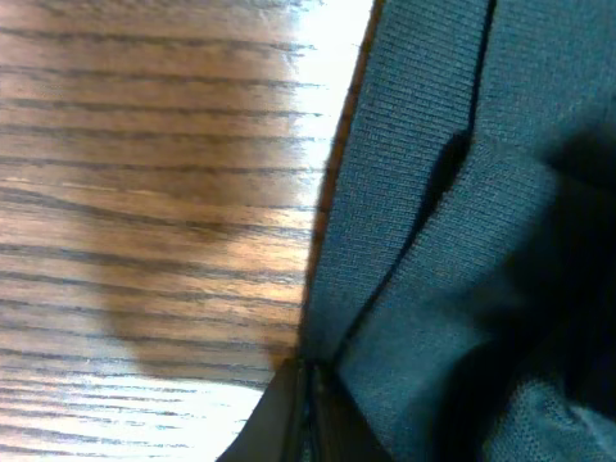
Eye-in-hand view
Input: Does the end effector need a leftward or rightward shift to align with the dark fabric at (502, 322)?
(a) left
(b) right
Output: (b) right
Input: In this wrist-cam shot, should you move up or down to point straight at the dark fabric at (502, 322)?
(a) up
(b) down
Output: (a) up
